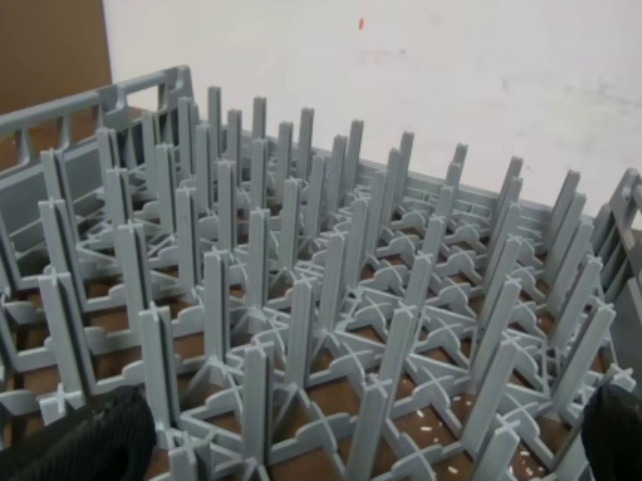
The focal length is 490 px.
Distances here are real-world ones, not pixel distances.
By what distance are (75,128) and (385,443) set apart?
0.381 metres

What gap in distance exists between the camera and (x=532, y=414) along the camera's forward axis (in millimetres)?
292

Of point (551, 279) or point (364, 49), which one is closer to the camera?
point (551, 279)

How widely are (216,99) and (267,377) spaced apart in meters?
0.413

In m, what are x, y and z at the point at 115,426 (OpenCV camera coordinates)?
(-0.035, 0.032, 0.086)

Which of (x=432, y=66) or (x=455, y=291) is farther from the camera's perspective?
(x=432, y=66)

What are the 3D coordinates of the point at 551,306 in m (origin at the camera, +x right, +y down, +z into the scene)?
(0.195, 0.055, 0.392)

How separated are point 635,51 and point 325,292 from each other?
43.9 cm

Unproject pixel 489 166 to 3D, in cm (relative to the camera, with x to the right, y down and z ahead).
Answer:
(21.3, -9.4, 59.5)

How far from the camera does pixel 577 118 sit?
0.535 meters

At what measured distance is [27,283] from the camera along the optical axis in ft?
1.185

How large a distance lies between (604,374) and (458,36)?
15.65 inches

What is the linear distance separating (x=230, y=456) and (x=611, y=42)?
538 millimetres

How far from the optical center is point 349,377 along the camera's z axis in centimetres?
31.3

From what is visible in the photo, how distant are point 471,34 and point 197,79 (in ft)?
1.193

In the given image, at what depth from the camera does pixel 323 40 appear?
1.934 ft

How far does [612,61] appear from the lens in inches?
19.58

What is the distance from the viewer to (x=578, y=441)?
0.823 feet

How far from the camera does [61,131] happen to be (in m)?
0.420

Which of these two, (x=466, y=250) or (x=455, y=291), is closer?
(x=455, y=291)

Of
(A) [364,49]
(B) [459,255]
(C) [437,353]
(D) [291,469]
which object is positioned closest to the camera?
(D) [291,469]

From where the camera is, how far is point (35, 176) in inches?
15.88

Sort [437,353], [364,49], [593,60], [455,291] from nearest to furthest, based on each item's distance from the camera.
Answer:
[437,353] → [455,291] → [593,60] → [364,49]
